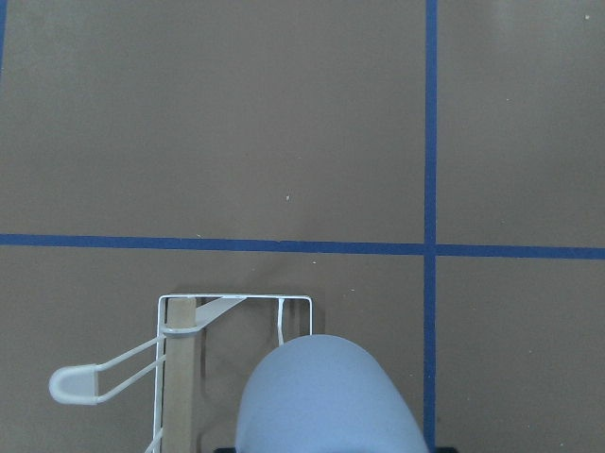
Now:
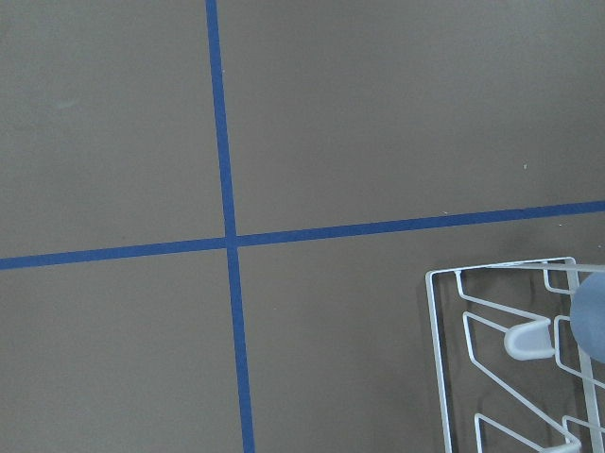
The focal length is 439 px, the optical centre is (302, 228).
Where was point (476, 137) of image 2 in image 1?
[242, 162]
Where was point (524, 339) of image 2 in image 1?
[69, 379]
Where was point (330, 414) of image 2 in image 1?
[49, 424]
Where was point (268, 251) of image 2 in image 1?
[16, 252]
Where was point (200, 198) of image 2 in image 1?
out of view
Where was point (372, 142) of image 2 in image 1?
[137, 154]
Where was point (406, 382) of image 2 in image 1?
[128, 403]
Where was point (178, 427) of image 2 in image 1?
out of view
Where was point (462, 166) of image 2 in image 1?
[223, 190]
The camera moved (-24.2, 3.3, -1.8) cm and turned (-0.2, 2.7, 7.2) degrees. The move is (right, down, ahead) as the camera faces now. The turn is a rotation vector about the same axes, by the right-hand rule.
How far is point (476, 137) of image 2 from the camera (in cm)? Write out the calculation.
In image 1: (242, 162)
Lens distortion: small
With the camera's turn undone = (242, 162) rotated by (0.2, -2.7, -7.2) degrees = (213, 169)
Disparity in x = 213 - 476 = -263 px
Pixels from centre = 213 - 302 = -89 px
Depth = (focal length · move right - pixels from centre · move ahead) / disparity = (439 · (-24.2) - (-89) · (-1.8)) / (-263) = (-10623.8 - 160.2) / (-263) = -10784 / (-263) = 41.0 cm
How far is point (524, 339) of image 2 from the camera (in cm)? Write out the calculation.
In image 1: (69, 379)
Lens distortion: small
With the camera's turn undone = (69, 379) rotated by (0.2, -2.7, -7.2) degrees = (64, 411)
Disparity in x = 64 - 524 = -460 px
Pixels from centre = 64 - 302 = -238 px
Depth = (focal length · move right - pixels from centre · move ahead) / disparity = (439 · (-24.2) - (-238) · (-1.8)) / (-460) = (-10623.8 - 428.4) / (-460) = -11052.2 / (-460) = 24.0 cm
